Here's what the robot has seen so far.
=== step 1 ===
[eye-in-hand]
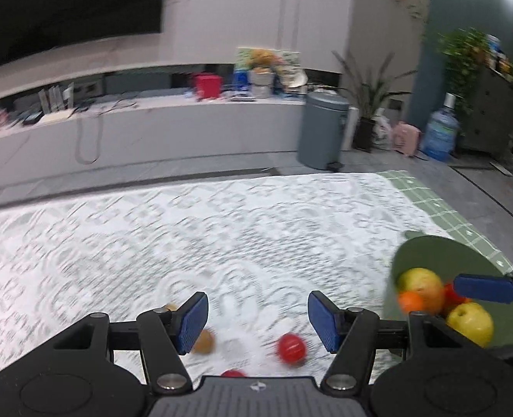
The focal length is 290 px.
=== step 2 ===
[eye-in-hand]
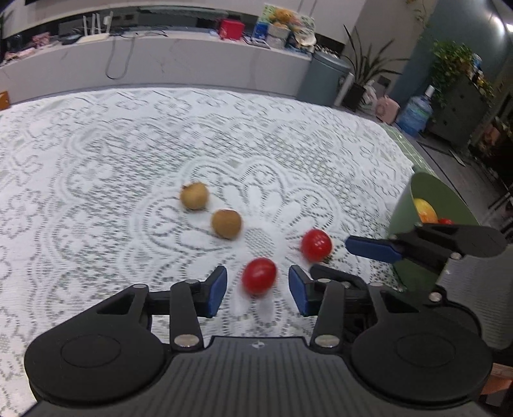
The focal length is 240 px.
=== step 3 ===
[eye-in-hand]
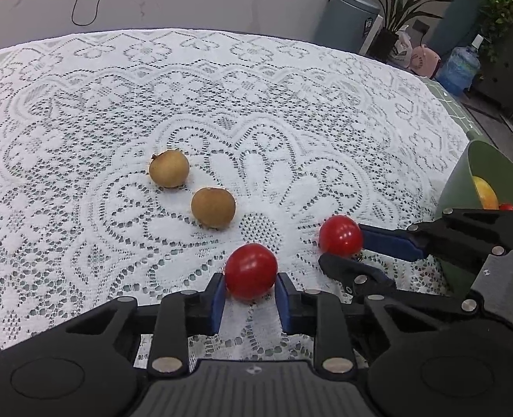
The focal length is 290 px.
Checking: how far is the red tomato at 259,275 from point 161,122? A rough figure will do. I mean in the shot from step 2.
26 cm
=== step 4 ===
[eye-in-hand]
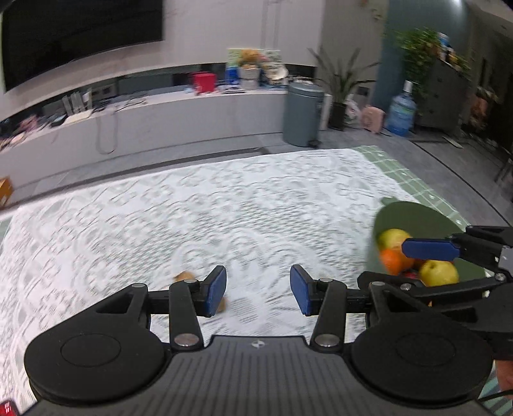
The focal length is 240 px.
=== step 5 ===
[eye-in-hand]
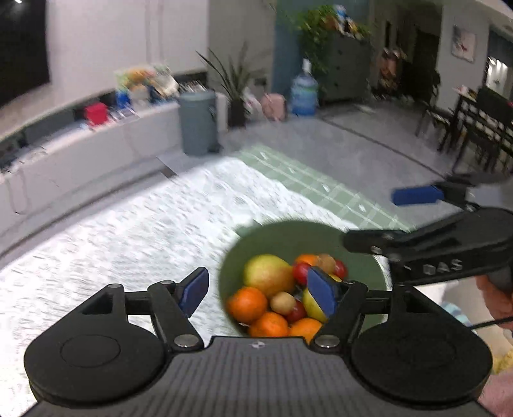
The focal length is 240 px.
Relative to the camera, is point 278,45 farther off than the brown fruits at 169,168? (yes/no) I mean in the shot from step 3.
yes
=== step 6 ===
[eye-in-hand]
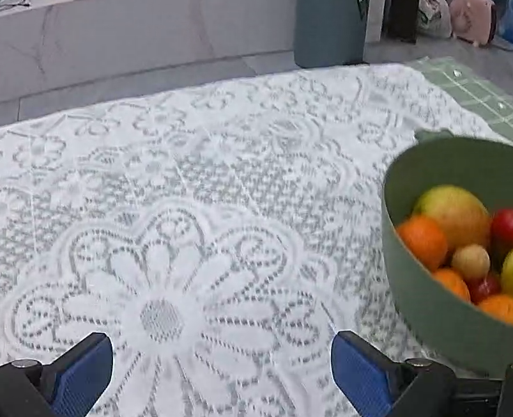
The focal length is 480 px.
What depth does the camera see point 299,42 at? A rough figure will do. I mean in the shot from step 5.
205 cm
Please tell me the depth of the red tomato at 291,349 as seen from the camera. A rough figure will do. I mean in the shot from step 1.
24 cm
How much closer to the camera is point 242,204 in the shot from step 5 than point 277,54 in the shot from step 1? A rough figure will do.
111 cm
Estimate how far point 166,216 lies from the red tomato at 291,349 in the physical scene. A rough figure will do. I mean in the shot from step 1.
28 cm
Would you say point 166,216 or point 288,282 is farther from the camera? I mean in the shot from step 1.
point 166,216
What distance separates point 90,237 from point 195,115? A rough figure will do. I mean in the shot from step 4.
123 cm
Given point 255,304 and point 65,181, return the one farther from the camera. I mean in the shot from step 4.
point 65,181
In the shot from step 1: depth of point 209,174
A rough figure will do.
143 cm
